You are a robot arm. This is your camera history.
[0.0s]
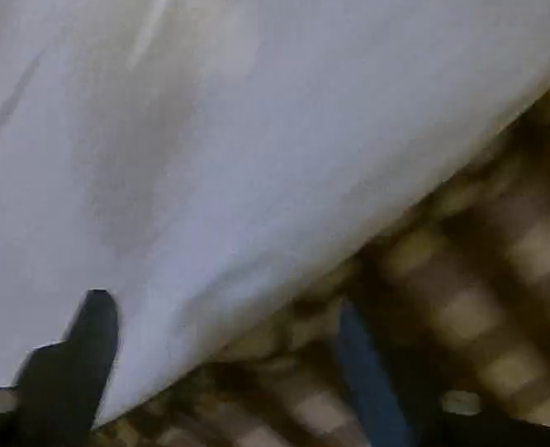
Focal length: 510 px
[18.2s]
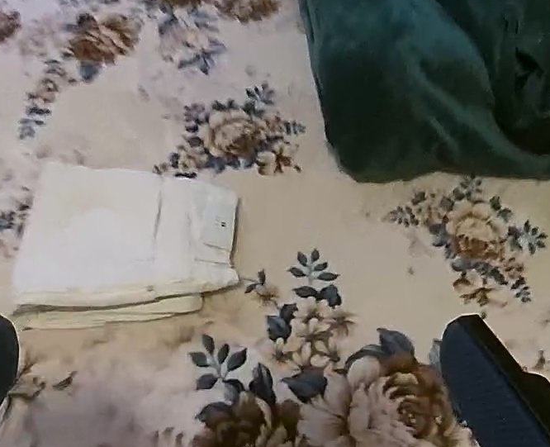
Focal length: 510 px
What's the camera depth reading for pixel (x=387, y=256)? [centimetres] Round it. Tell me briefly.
Somewhere near 56 centimetres.

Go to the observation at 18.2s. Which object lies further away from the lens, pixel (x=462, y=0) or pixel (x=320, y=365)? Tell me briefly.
It's pixel (x=462, y=0).

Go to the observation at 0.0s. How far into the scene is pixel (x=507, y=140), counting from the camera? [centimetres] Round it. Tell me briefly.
Estimated at 10 centimetres.

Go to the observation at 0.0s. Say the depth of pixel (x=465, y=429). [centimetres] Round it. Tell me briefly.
7 centimetres or so.

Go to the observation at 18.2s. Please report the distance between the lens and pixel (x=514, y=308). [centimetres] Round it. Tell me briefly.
That's 53 centimetres.

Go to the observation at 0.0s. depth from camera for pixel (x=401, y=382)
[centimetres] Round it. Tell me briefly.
About 9 centimetres.

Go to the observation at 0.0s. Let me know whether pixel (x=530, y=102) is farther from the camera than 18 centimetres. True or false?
False.

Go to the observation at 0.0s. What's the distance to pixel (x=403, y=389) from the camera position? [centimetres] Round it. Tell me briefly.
About 9 centimetres.

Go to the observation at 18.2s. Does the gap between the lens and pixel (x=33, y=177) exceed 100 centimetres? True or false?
False.

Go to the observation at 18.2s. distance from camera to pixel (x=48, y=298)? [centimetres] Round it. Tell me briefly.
It's about 47 centimetres away.

